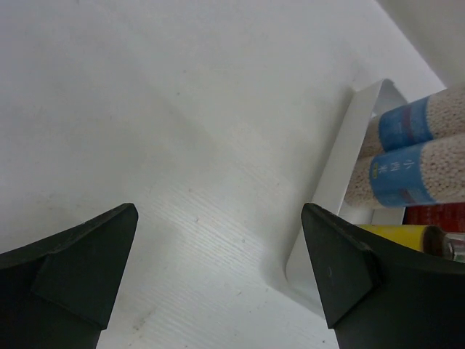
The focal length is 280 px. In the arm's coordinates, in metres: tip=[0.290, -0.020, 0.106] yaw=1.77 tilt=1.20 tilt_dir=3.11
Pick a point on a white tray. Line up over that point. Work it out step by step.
White tray: at (338, 172)
Going straight down, the gripper lands at: (165, 224)
Error right in the image ≈ 0.169 m
Error up in the image ≈ 0.057 m
Image right, in the arm's axes = (cos(yaw), sin(yaw)) = (cos(1.77), sin(1.77)) = (-0.198, 0.980)
Image up, in the arm's axes = (-sin(yaw), cos(yaw)) = (-0.980, -0.198)
Move = error right * image right + error up * image up = 0.169 * (-0.198, 0.980) + 0.057 * (-0.980, -0.198) = (-0.089, 0.154) m
Target = tip + move = (0.290, -0.020) + (-0.089, 0.154) = (0.201, 0.134) m
Length of the move = sqrt((-0.089)^2 + 0.154^2) = 0.178 m
Lined up before the move (within 0.02 m)? 0.178 >= 0.02, so no
